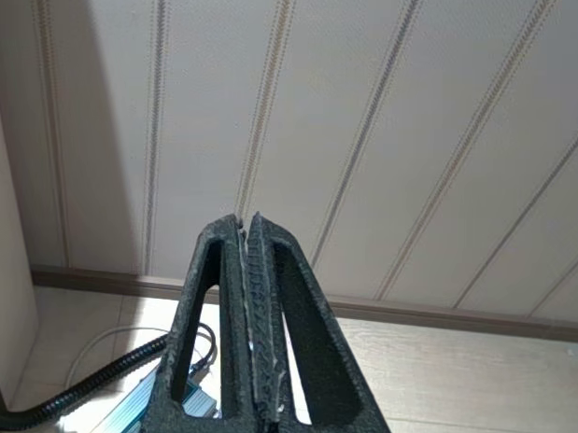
<question>Please tell me the depth of pixel x=471, y=24 as seen from the camera. [cm]</question>
<answer>57 cm.</answer>
<question>how far away is pixel x=570, y=368 from the camera in this shot
[cm]</question>
<answer>96 cm.</answer>
<question>If I'm looking through this camera, how far away is pixel x=32, y=122? [cm]</question>
<answer>65 cm.</answer>
<question>I'd like the distance from the camera to pixel x=549, y=151. [cm]</question>
<answer>67 cm.</answer>
<question>am i right that pixel x=276, y=207 is further from camera than pixel x=248, y=63</question>
<answer>Yes.</answer>
